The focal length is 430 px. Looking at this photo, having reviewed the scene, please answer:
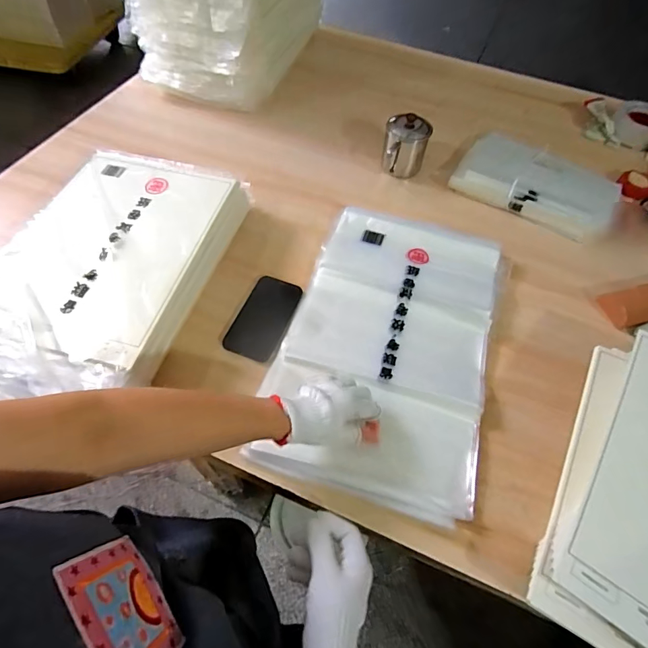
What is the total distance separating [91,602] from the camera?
0.24 m

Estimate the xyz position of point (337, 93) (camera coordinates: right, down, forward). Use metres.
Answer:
(0.034, -0.564, 1.043)

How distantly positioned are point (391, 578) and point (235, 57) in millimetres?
1345

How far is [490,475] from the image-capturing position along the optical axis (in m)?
0.56

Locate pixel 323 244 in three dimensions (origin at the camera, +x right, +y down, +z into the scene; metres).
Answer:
(-0.001, -0.143, 0.764)

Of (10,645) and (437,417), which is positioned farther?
(437,417)

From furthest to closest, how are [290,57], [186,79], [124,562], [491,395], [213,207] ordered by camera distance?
[290,57] > [186,79] > [213,207] > [491,395] > [124,562]

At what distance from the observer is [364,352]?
637mm

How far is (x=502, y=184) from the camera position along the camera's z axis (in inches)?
32.07

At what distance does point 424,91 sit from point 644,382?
31.93 inches

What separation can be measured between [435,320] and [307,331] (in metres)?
0.20

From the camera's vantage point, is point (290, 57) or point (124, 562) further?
point (290, 57)

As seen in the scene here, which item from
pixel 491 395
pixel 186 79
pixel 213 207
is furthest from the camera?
pixel 186 79

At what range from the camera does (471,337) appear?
65.8 centimetres

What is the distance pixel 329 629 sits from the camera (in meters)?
0.39

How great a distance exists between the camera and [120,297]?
0.59m

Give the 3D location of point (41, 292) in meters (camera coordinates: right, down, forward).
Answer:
(-0.393, -0.045, 0.592)

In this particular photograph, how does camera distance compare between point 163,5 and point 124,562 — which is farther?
point 163,5

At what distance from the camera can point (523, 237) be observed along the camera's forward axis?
795 millimetres

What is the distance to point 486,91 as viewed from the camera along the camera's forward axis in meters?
1.04

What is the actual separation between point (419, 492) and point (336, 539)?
0.417ft

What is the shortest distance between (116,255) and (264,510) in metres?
0.93

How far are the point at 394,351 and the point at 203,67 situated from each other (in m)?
0.76
